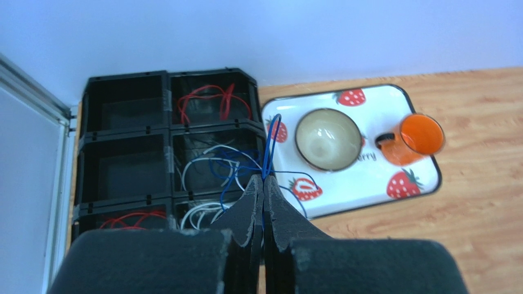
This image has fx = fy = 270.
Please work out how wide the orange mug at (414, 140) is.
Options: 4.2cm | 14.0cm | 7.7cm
7.7cm
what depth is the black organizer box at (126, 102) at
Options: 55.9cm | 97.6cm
55.9cm
